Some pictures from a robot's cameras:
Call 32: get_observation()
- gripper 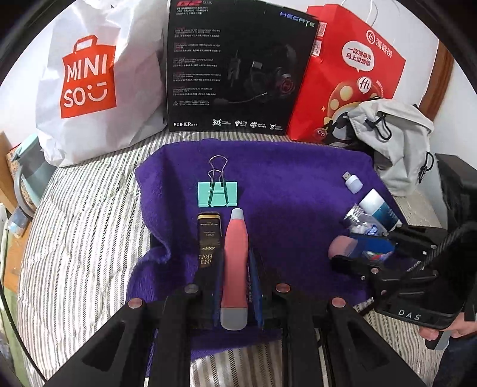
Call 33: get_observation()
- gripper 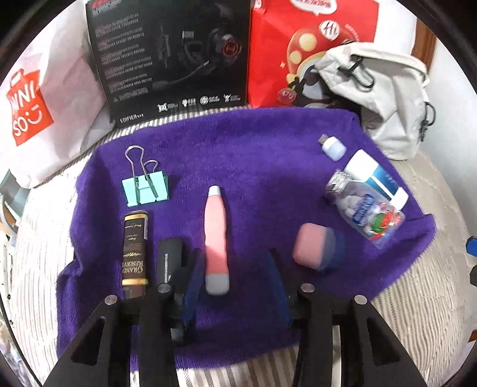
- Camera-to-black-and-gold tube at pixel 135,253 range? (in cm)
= 12.2
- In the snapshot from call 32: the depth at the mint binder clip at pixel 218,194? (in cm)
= 19.0
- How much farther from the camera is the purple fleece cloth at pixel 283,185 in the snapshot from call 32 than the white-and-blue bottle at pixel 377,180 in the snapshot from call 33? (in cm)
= 8.9
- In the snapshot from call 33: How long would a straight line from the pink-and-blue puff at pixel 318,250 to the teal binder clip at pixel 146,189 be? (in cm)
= 14.9
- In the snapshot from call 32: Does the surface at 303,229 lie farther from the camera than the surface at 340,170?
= No.
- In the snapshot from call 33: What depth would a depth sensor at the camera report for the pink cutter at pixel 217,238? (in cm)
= 12.9
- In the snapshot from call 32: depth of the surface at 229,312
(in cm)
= 9.7
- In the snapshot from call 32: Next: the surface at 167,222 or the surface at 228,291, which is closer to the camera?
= surface at 228,291
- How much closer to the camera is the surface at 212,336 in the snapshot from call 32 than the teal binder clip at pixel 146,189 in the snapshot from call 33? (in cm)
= 2.9
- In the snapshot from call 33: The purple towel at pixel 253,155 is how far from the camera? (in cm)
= 18.9
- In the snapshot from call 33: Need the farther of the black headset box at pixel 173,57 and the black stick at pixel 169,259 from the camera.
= black headset box
